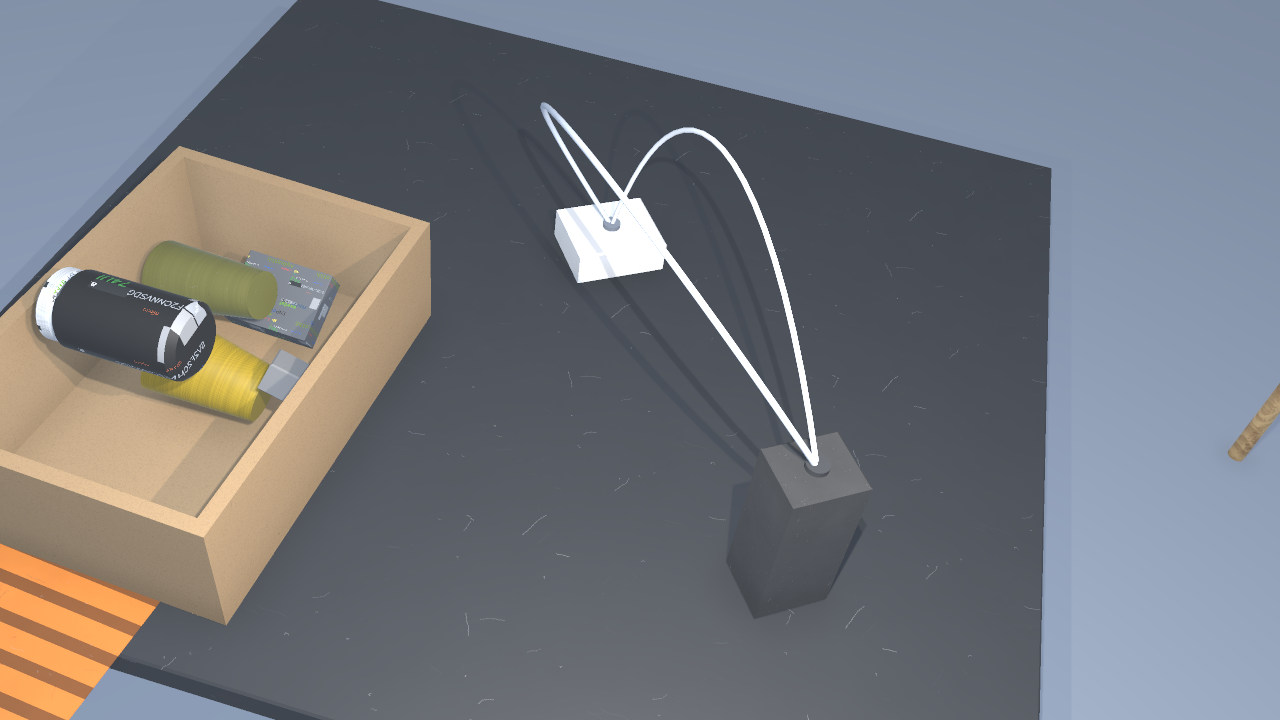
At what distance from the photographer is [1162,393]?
2147 mm

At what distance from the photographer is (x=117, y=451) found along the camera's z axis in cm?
102.2

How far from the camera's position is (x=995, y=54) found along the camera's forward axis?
290.3 centimetres

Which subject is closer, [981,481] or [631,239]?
[981,481]

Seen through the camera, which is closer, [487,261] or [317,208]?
[317,208]

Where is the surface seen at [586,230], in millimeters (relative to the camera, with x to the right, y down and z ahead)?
(-56, -136, 1243)

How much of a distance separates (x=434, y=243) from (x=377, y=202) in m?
0.091

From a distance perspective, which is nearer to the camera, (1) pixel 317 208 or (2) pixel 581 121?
(1) pixel 317 208

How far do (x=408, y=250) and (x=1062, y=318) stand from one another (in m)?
1.563

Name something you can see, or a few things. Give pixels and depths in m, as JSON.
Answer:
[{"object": "cup", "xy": [211, 280], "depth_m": 1.078}, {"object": "block", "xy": [282, 375], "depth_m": 0.994}]

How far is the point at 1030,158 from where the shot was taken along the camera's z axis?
2.612m

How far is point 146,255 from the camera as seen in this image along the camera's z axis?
111.0 centimetres

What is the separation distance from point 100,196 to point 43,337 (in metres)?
1.301

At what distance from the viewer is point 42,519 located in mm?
898

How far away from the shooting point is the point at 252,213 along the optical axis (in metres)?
1.144

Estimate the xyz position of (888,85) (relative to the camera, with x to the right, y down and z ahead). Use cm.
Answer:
(57.8, -63.9, 274.8)

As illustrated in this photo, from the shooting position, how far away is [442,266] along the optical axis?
123.5 centimetres

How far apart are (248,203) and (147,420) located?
0.756 ft
